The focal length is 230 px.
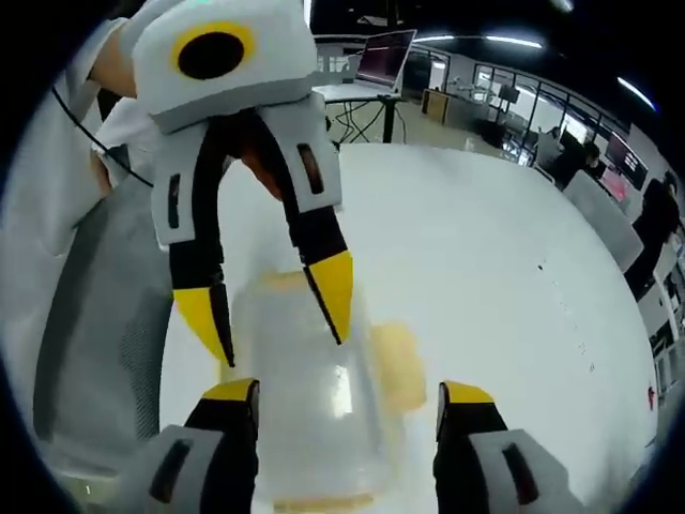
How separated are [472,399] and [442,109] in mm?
4862

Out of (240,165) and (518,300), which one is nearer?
(518,300)

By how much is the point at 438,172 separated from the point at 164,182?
53.7 centimetres

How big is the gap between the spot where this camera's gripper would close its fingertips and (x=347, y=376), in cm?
8.8

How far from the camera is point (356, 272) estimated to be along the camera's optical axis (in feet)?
0.92

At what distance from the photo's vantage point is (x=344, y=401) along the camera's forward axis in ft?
0.61

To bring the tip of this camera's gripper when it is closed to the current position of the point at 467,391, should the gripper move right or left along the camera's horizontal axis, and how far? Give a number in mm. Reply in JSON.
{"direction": "right", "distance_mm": 47}

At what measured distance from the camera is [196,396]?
176mm

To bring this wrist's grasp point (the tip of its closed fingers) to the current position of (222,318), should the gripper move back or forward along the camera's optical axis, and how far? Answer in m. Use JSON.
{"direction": "back", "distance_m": 0.022}

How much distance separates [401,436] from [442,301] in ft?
0.53

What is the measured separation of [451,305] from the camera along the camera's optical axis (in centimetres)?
25.1

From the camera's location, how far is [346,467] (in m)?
0.15

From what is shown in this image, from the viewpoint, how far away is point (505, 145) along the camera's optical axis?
3195 millimetres

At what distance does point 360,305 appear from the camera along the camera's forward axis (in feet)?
0.83

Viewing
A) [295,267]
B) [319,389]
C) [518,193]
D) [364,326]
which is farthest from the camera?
[518,193]

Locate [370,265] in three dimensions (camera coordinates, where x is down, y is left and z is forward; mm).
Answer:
(-10, -35, 288)

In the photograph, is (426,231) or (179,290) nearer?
(179,290)

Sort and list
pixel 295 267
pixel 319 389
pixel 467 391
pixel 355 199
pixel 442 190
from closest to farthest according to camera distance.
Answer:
pixel 467 391
pixel 319 389
pixel 295 267
pixel 355 199
pixel 442 190

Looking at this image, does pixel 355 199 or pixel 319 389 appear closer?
pixel 319 389

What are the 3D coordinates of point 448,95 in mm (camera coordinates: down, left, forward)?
(-3389, -2017, 2976)

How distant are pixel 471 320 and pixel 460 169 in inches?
17.71

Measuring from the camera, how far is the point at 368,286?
268 millimetres

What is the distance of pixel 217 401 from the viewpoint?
0.07 m

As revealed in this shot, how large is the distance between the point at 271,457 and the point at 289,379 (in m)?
0.08

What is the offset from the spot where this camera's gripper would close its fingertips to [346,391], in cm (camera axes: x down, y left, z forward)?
(5.7, 0.9, 6.6)

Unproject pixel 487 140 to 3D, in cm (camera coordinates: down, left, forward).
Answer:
(-265.2, -289.0, 328.0)

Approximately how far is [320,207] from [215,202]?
0.200 feet
